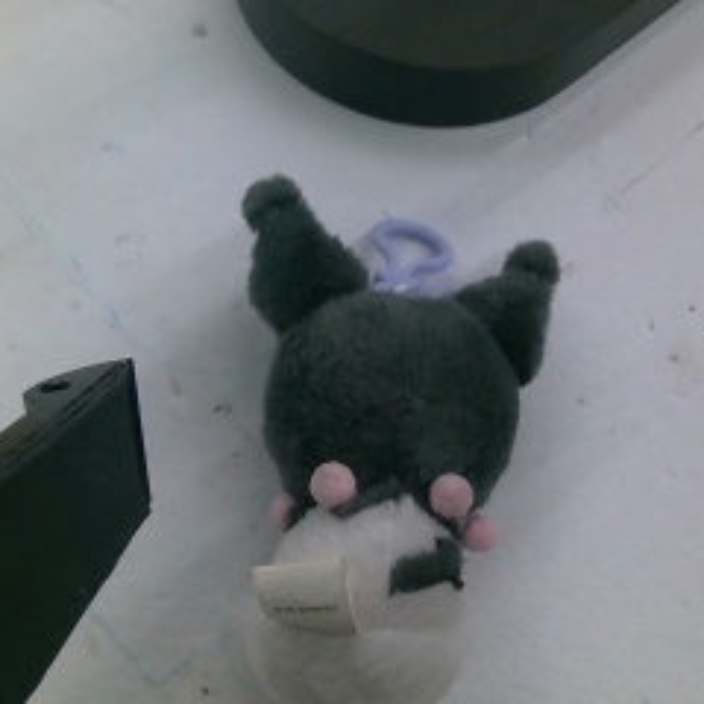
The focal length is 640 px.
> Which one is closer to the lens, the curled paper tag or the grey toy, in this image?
The curled paper tag
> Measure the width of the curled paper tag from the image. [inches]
0.7 inches
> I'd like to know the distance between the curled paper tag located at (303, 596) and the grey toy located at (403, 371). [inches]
2.1 inches
